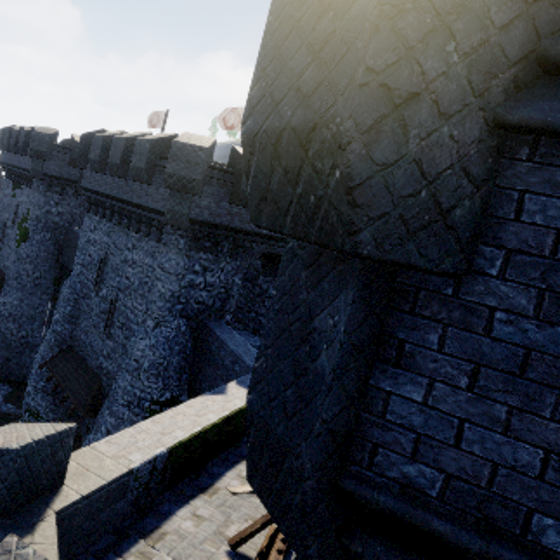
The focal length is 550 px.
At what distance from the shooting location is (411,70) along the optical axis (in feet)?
8.98

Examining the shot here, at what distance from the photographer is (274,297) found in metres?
3.89

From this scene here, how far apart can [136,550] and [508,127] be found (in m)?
8.66

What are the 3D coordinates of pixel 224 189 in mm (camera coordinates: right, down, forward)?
(-2227, -3517, 21202)

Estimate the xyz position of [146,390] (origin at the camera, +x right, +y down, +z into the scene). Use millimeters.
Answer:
(-5199, 4213, 21072)

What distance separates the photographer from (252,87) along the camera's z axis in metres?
3.75

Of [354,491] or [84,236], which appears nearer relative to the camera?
[354,491]

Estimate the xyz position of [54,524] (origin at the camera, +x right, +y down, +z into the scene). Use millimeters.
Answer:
(-3049, 3274, 7308)

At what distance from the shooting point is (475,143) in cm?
298

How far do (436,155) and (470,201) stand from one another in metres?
0.33

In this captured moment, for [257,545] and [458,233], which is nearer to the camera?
[458,233]

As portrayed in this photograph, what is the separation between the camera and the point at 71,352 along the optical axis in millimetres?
26181

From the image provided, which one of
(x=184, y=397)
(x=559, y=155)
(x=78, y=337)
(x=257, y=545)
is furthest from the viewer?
(x=78, y=337)

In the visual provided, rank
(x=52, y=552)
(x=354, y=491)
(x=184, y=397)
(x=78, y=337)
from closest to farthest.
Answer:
(x=354, y=491), (x=52, y=552), (x=184, y=397), (x=78, y=337)

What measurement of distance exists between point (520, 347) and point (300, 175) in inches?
54.9

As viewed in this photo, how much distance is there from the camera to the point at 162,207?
2080cm

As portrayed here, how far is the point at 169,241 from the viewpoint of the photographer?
69.3 feet

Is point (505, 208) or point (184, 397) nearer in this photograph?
point (505, 208)

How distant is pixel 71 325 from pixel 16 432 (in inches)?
810

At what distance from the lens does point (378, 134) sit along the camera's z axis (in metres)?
2.74

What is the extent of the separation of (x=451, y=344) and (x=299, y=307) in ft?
2.89

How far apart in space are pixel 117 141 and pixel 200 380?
11.0 meters

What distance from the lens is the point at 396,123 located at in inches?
109
